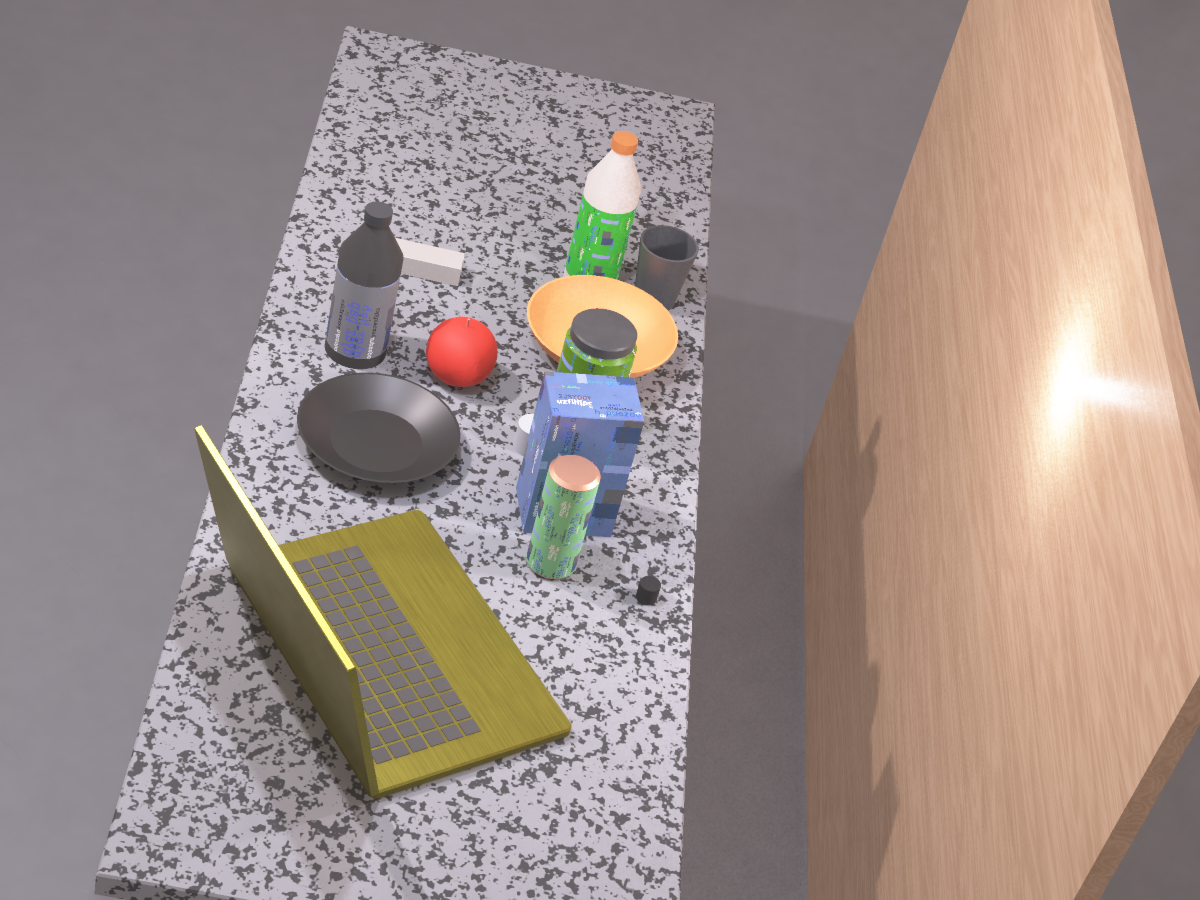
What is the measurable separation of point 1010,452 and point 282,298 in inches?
33.32

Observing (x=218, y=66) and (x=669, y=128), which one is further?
(x=218, y=66)

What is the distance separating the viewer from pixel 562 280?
2623 mm

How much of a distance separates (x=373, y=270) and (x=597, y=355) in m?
0.259

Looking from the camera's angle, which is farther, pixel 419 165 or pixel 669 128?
pixel 669 128

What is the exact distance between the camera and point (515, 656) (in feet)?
7.215

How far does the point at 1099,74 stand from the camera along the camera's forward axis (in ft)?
7.405

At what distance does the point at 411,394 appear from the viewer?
2.451 metres

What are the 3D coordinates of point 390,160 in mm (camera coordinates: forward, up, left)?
(2806, 364, 264)

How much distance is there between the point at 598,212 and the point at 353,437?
16.68 inches

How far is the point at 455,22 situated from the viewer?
4.262 metres

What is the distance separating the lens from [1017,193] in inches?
98.12

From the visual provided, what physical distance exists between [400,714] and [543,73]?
3.936ft

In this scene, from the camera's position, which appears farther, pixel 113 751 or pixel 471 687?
pixel 113 751

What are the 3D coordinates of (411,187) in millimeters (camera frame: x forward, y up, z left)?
(2772, 326, 234)

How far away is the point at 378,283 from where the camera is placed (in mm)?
2415

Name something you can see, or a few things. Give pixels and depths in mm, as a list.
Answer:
- can [563,516]: 2244 mm
- bottle [606,212]: 2599 mm

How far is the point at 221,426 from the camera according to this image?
3287 millimetres
